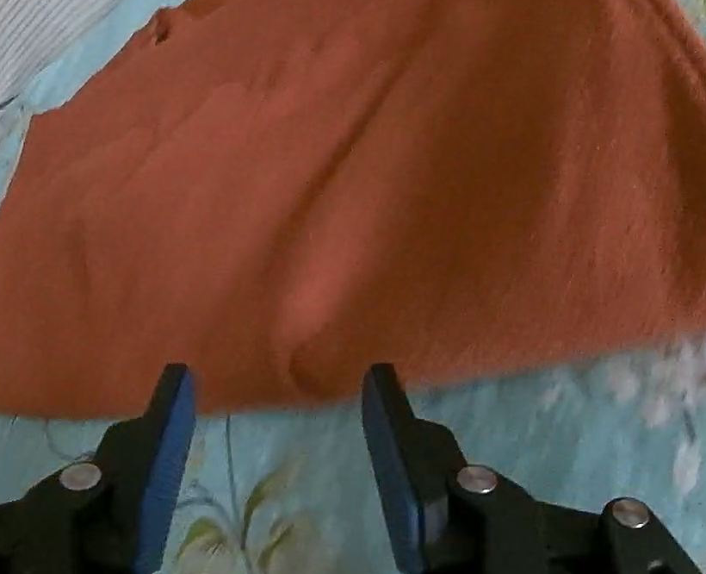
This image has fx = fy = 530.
Q1. Need depth of pixel (534, 373) from the camera. Use inches.
A1. 5.2in

Q2. What's the distance to pixel (282, 435) from the camera position? Use inches.
A2. 7.2in

Q3. distance pixel (534, 373) and pixel (282, 435)
Use inches.
A3. 3.6in

Q4. Tell me which of pixel (653, 452) and pixel (93, 308) is more distant from the lens.
A4. Pixel (93, 308)

Q5. Which of these is closer to the viewer: pixel (411, 121) or pixel (697, 361)?
A5. Pixel (697, 361)

Q6. Please tell me the depth of pixel (382, 100) as seen from the camera. Use inches.
A6. 8.3in

Q7. Find the real distance, not the image one, between pixel (411, 121) and pixel (697, 361). Use inches.
A7. 5.3in

